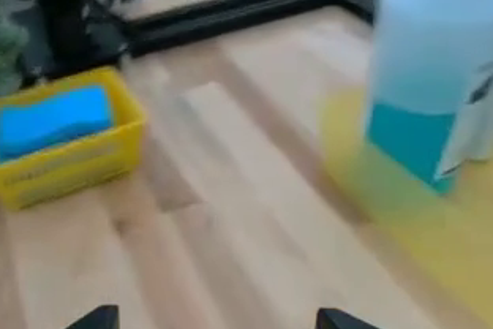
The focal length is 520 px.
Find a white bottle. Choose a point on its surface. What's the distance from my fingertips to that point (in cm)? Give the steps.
Where the fingertips would meet: at (222, 328), depth ≈ 10.9 cm
White bottle: at (446, 7), depth ≈ 31.8 cm
Forward = object depth - fingertip depth = 31.8 - 10.9 = 20.9 cm
Right of the fingertips ≈ 16.0 cm
Down from the fingertips ≈ -16.3 cm
Distance = √(forward² + right² + down²) = √(20.9² + 16.0² + (-16.3)²) = 31.0 cm
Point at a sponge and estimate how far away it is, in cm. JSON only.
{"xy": [38, 125], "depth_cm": 46.7}
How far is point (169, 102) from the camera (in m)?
0.578
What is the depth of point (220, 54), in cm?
64.5
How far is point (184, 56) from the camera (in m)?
0.650
